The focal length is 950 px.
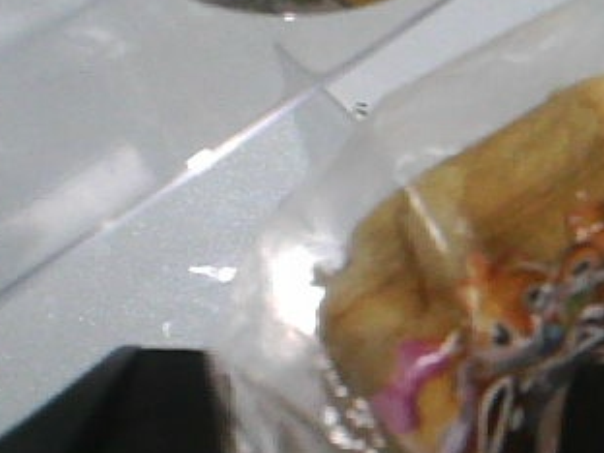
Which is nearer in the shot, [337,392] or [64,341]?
[337,392]

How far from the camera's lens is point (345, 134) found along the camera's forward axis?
34.3cm

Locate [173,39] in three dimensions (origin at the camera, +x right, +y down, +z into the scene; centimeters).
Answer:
(-5.0, -7.3, 37.6)

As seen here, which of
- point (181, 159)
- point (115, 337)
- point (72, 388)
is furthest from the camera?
point (181, 159)

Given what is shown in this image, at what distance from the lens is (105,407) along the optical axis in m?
0.10

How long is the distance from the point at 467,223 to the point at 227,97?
258mm

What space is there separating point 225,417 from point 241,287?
7.82 inches

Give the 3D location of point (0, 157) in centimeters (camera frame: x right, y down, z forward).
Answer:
(-10.8, -2.5, 35.8)

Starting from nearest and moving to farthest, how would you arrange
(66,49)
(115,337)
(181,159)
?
(115,337), (181,159), (66,49)

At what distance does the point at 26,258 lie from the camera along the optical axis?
13.26 inches

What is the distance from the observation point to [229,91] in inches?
14.18

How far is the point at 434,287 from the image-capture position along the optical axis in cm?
10.7

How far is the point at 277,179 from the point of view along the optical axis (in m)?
0.34

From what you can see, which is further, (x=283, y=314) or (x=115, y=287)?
(x=115, y=287)

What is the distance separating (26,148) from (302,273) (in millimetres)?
266

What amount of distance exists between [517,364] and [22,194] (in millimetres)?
273

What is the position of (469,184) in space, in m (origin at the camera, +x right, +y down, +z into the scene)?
(0.020, -0.005, 0.113)

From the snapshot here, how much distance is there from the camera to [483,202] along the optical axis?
0.11 metres

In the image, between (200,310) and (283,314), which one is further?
(200,310)

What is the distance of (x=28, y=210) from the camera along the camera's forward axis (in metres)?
0.35

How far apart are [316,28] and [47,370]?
16.0cm

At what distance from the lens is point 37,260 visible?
1.101 feet

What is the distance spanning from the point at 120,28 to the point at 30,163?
0.07 meters
